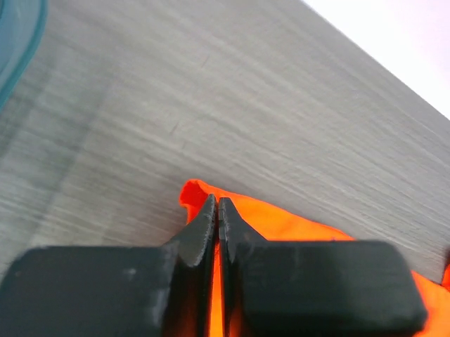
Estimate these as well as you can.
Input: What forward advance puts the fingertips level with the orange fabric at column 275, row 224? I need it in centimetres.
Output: 3.8 centimetres ahead.
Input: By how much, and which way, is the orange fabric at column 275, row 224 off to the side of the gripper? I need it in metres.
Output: 0.048 metres to the right, roughly.
